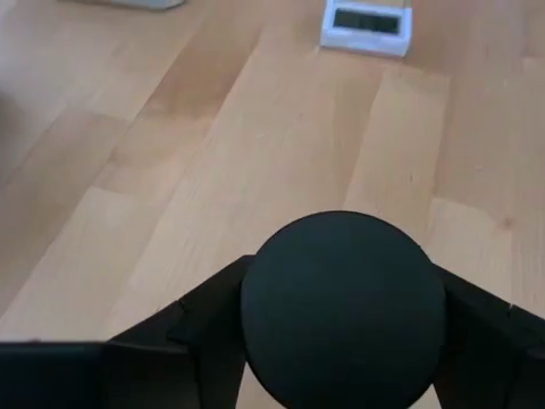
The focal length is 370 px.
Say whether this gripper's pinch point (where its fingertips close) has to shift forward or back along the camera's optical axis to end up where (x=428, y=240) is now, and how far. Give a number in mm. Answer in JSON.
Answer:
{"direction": "forward", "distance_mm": 85}

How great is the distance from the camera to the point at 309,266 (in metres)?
0.084

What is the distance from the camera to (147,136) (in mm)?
231

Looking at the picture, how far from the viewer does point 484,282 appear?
0.596 ft

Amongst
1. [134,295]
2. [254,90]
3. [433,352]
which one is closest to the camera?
[433,352]

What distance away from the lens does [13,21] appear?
0.932ft

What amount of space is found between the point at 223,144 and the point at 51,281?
11.6cm

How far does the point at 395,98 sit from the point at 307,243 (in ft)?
0.625

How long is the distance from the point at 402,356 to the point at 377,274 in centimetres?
1.8

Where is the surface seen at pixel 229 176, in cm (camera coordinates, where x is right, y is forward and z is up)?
(-2.4, 21.6, 1.6)

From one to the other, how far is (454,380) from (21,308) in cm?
19.4

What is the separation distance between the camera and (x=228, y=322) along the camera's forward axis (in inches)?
3.00

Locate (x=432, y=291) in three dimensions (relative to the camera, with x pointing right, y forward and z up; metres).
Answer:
(0.036, 0.079, -0.019)

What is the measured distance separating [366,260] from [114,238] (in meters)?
0.157

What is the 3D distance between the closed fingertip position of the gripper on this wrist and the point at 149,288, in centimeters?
11.2

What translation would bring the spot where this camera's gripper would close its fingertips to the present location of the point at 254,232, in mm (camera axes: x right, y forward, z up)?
(-26, 90, 5)

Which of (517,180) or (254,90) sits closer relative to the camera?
(517,180)

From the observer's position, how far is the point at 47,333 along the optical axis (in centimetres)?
17.8

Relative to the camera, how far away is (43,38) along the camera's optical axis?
0.275 meters

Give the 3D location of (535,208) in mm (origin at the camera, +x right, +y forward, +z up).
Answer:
(151, 200, -2)

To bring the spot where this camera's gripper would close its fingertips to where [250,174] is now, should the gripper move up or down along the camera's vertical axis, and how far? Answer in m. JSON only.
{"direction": "up", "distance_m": 0.038}

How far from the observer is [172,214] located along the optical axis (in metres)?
0.205

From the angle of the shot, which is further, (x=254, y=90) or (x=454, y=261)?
(x=254, y=90)

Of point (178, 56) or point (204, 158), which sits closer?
point (204, 158)

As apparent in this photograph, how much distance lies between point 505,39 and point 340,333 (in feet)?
0.969

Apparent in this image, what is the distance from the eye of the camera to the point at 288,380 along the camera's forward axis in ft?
0.244

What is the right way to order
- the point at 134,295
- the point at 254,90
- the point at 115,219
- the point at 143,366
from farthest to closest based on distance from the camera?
the point at 254,90 > the point at 115,219 > the point at 134,295 > the point at 143,366
